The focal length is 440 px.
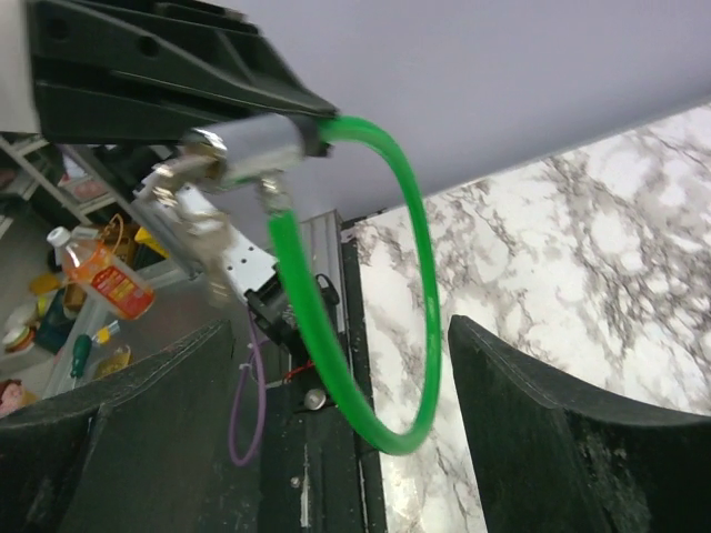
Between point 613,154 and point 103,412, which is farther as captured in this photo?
point 613,154

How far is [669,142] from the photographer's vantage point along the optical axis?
0.639m

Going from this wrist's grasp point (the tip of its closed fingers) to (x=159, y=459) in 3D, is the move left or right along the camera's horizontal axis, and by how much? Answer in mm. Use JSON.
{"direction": "left", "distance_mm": 36}

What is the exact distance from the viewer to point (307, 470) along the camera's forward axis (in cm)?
50.9

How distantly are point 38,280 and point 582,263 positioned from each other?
113.43 inches

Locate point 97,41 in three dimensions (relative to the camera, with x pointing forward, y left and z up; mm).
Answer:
(174, 106, 92)

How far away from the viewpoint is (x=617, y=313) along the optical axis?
1.640 feet

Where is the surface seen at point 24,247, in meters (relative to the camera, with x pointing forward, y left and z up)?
(2.498, 1.932, 0.126)

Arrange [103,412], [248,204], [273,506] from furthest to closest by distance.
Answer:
[248,204] → [273,506] → [103,412]

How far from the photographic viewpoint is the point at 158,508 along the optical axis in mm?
90

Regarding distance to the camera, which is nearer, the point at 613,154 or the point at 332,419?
the point at 332,419

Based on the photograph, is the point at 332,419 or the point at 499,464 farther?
the point at 332,419

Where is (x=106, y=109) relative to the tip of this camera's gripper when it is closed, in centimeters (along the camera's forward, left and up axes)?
(3.9, 10.4, 8.9)

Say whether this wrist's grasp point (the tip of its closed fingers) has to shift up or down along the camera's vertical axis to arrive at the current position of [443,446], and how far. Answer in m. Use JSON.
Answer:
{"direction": "down", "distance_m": 0.174}

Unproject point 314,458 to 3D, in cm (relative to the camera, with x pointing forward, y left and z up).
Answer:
(51.7, 5.2, -22.5)

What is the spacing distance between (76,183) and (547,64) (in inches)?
86.12

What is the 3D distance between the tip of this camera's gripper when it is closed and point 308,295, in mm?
17

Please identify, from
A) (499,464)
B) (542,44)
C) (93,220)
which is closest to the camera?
(499,464)

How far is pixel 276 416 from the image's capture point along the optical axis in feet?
1.879

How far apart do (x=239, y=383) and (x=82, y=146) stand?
14.44 inches

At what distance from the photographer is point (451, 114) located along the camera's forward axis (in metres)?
0.705

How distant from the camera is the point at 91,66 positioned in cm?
18.0

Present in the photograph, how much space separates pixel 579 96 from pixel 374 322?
496 mm

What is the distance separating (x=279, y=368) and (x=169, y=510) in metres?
0.541

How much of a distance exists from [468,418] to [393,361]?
17.74 inches

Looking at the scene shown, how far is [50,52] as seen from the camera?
0.172 m

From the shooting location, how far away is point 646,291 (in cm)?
50.4
